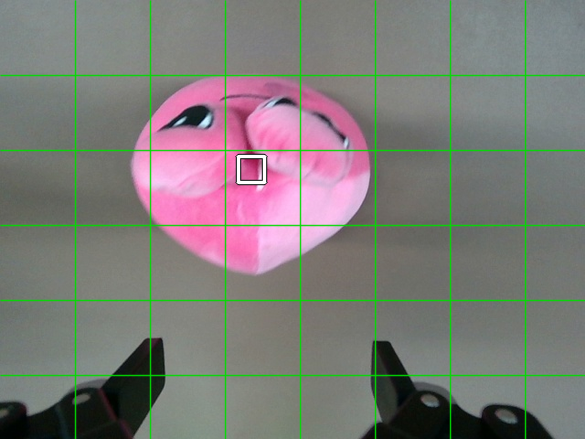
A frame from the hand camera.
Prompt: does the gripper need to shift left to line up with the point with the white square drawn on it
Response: Yes.

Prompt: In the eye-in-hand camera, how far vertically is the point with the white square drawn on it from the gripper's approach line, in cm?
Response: up: 8.4

